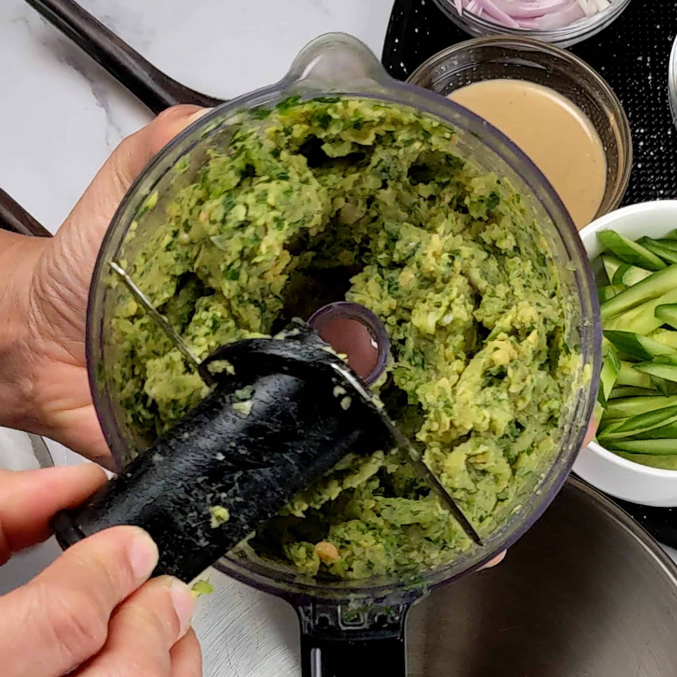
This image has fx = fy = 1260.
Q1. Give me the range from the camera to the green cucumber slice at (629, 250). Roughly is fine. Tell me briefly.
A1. 54 cm or so.

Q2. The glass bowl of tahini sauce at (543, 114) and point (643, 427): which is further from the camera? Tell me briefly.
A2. The glass bowl of tahini sauce at (543, 114), it's more distant.

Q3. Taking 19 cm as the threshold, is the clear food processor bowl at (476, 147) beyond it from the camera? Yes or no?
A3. Yes.

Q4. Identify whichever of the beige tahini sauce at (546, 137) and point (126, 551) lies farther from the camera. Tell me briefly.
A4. Looks like the beige tahini sauce at (546, 137).

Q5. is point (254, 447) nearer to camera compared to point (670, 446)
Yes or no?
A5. Yes.

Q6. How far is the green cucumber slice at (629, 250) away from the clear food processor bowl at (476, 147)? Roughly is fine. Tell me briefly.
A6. About 13 cm apart.

